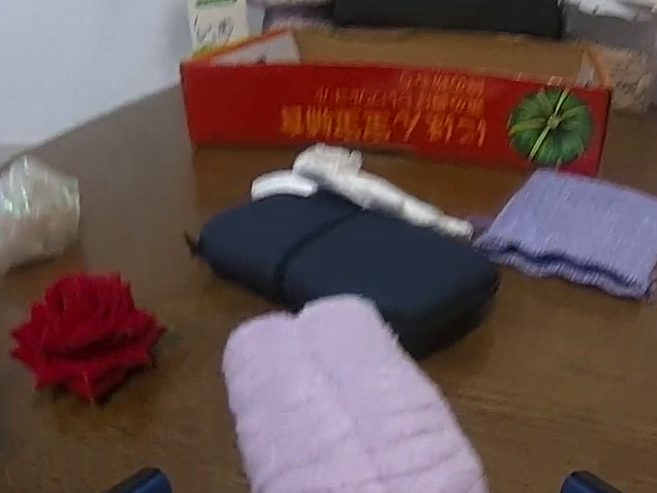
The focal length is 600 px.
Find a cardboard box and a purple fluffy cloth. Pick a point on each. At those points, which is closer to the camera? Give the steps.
Cardboard box: pixel (489, 100), depth ~ 37.7 cm
Purple fluffy cloth: pixel (368, 485), depth ~ 13.4 cm
Depths: 13.4 < 37.7
Answer: purple fluffy cloth
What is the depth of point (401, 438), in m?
0.14
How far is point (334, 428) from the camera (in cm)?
14.1
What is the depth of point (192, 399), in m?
0.21
